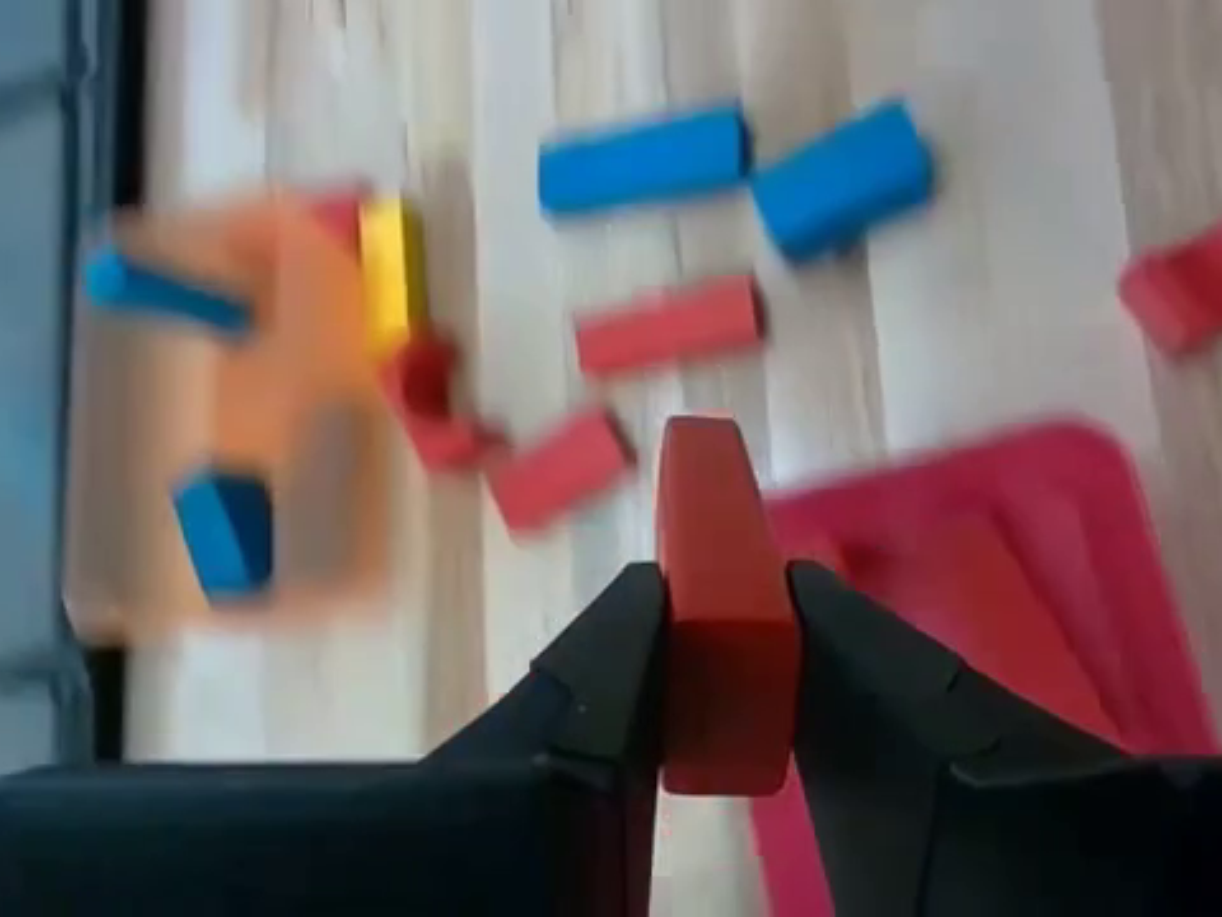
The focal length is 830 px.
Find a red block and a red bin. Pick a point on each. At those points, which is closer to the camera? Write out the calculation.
Red block: at (714, 546), depth ≈ 11.2 cm
Red bin: at (1014, 599), depth ≈ 26.8 cm
Compare the depths: 11.2 < 26.8
Closer to the camera: red block
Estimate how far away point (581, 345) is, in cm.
34.0
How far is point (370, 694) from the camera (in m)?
0.377
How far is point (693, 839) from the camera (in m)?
0.314
